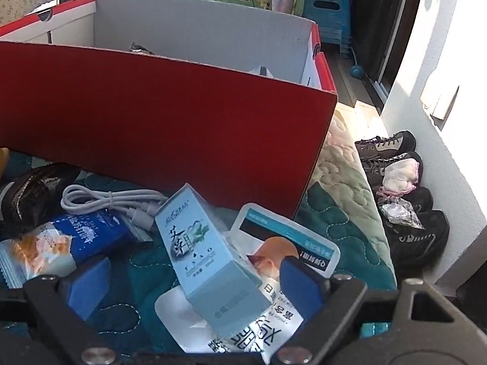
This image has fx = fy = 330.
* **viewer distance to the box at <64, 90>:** 21.4 cm
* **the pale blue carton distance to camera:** 15.0 cm
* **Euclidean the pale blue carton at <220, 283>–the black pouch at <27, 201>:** 12.9 cm
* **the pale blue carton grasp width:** 3.2 cm
